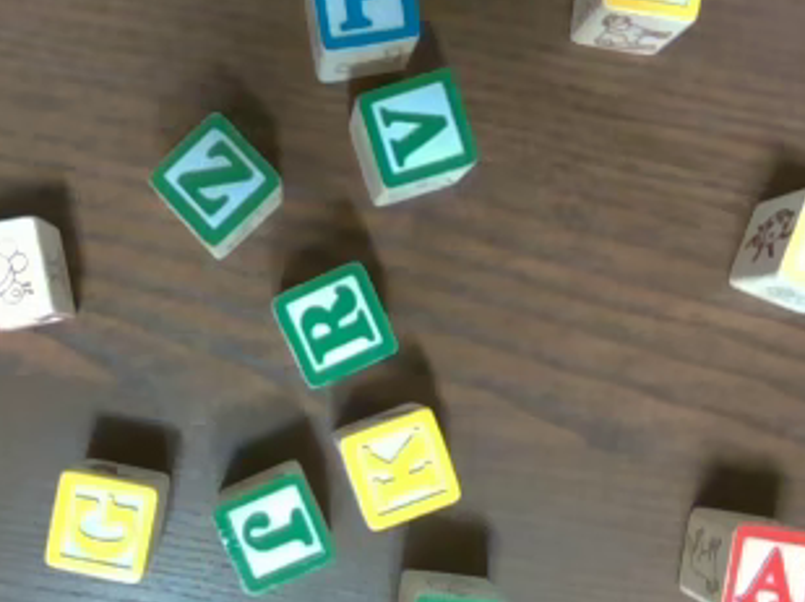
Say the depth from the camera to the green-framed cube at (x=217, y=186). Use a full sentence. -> Judging by eye, the green-framed cube at (x=217, y=186) is 0.252 metres from the camera.
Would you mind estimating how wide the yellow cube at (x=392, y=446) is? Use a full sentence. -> From the image, the width of the yellow cube at (x=392, y=446) is estimated at 0.030 metres.
